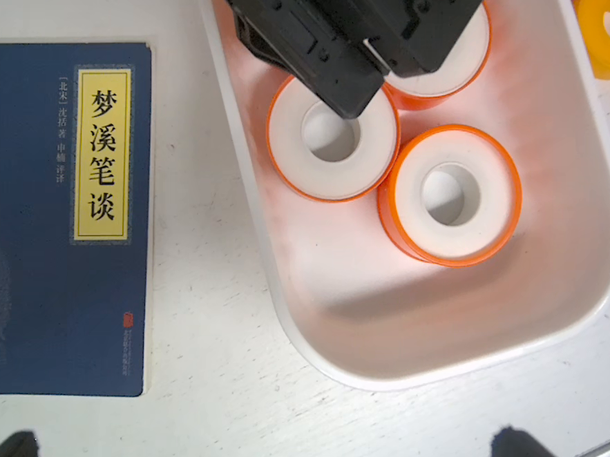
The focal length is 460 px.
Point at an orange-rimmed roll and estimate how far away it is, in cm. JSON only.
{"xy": [451, 190], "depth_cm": 26.8}
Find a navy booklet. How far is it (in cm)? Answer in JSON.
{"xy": [36, 150], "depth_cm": 26.2}
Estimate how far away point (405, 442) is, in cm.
26.1
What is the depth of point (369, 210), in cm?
26.8
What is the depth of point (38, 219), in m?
0.26
